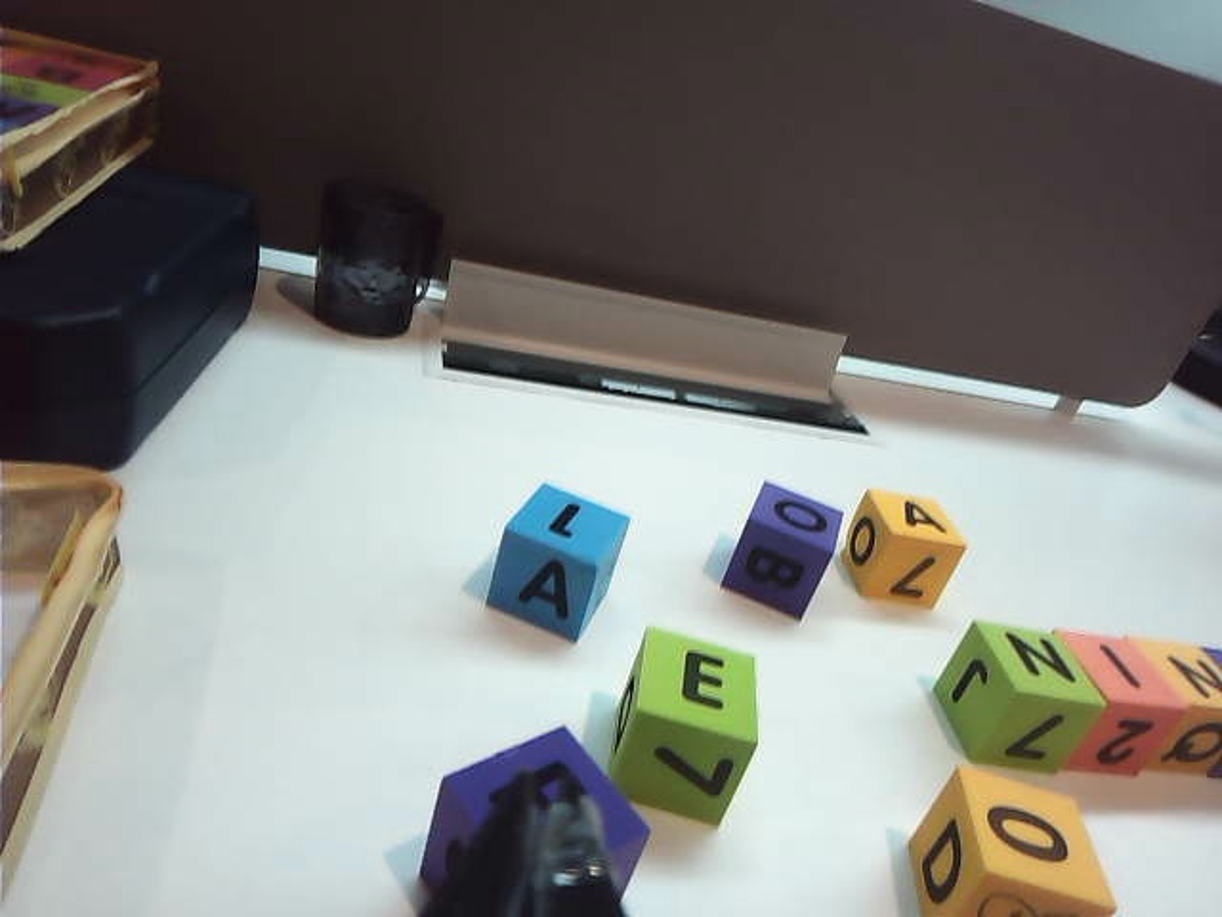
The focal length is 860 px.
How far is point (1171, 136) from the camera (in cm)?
78.3
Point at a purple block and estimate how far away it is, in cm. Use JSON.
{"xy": [787, 545], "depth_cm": 47.9}
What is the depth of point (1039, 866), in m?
0.318
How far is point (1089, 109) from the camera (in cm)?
75.6
